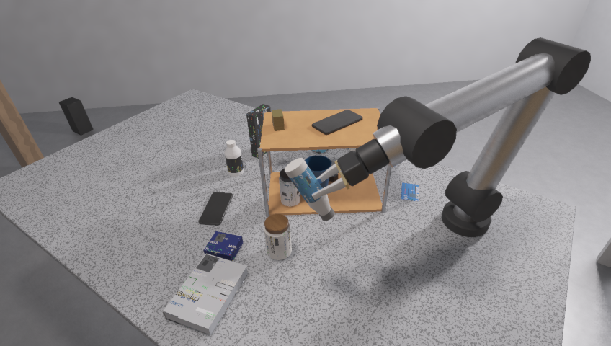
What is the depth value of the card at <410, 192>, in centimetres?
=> Close to 116.3 cm.
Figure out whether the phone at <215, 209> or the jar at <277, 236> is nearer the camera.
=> The jar is nearer the lens.
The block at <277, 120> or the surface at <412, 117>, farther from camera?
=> The more distant is the block at <277, 120>.
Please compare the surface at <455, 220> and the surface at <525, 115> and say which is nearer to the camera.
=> The surface at <525, 115> is nearer.
